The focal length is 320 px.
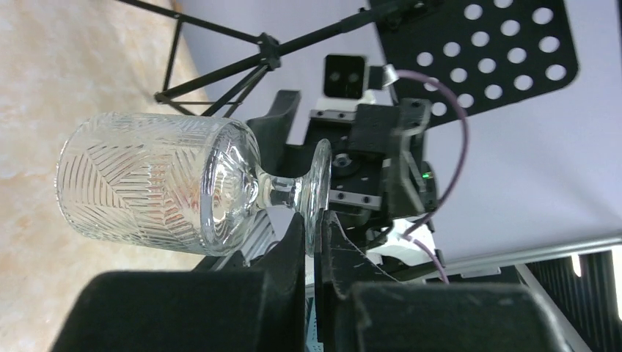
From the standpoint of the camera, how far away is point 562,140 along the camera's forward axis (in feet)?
2.46

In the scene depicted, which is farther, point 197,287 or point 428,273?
point 428,273

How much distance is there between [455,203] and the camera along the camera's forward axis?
0.85 metres

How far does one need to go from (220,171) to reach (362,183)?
0.15 metres

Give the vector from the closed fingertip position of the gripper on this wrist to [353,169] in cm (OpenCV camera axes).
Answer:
(3.0, -2.5, 11.0)

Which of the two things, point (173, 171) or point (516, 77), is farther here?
point (516, 77)

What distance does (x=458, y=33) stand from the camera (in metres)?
0.51

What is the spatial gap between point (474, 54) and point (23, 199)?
0.65 metres

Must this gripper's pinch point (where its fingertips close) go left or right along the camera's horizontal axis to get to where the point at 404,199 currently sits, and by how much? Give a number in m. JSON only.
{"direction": "right", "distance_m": 0.058}

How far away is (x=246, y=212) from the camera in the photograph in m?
0.15

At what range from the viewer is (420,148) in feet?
0.81

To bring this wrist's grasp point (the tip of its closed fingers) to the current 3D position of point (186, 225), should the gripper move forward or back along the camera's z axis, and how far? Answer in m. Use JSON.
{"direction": "back", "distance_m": 0.022}

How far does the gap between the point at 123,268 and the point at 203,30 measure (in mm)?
631

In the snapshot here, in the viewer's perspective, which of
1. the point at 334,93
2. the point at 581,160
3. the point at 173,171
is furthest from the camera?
the point at 581,160

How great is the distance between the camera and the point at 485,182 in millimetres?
814

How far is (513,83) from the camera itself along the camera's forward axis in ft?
1.62

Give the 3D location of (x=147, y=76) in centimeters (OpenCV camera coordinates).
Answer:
(-33.6, -19.7, 62.4)

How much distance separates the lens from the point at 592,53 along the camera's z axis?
682mm

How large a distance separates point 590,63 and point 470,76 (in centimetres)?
40.4

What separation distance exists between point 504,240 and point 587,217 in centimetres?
20.1

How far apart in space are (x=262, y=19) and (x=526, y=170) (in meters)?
0.77

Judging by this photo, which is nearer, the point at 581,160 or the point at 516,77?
the point at 516,77

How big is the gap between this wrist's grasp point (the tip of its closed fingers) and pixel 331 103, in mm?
176

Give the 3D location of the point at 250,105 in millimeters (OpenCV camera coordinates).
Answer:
(-180, -194, 867)

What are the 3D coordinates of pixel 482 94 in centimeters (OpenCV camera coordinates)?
(27.0, -13.2, 51.1)

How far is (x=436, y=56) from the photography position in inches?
20.54

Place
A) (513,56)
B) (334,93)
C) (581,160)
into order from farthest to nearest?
1. (581,160)
2. (513,56)
3. (334,93)
